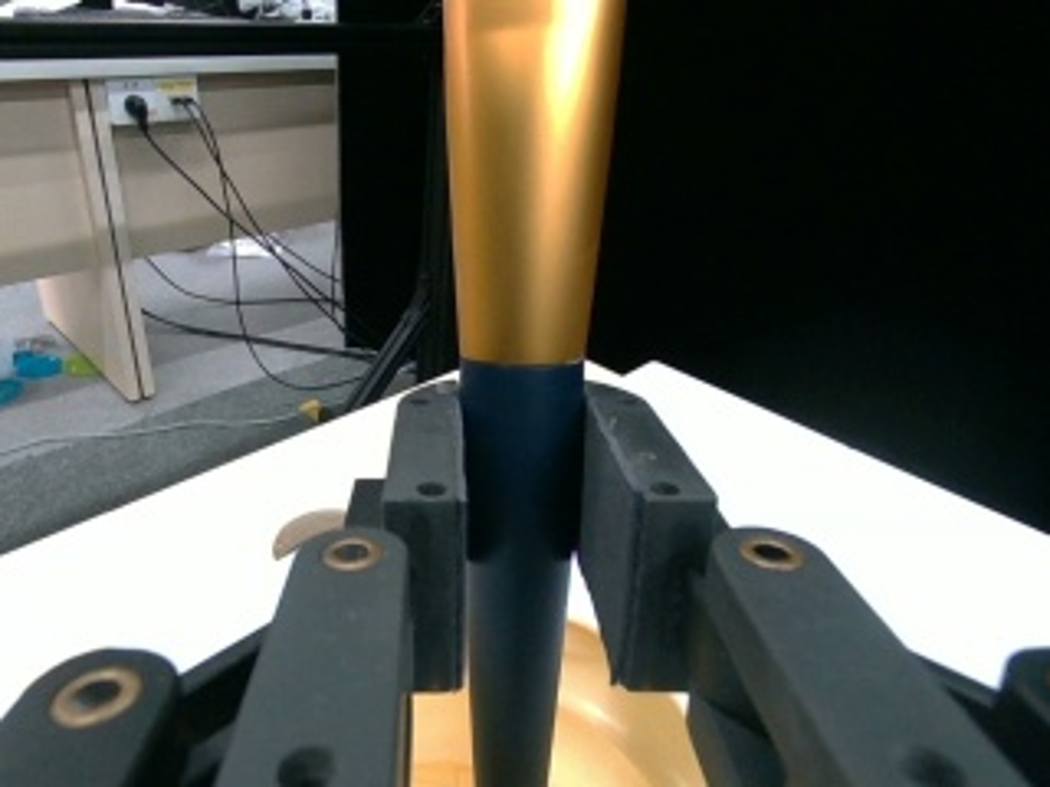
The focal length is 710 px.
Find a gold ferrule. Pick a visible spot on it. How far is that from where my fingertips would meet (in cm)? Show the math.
Where the fingertips would meet: pixel (520, 441), depth ~ 11.4 cm
Gold ferrule: pixel (529, 47), depth ~ 7.6 cm
Ahead = object depth - fingertip depth = 7.6 - 11.4 = -3.8 cm
Right of the fingertips ~ -0.2 cm
Down from the fingertips ~ -4.5 cm
Straight-line distance = sqrt(ahead**2 + right**2 + down**2) = sqrt((-3.8)**2 + (-0.2)**2 + (-4.5)**2) = 5.9 cm
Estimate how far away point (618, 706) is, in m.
0.157
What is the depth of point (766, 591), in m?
0.063
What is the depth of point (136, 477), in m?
1.476
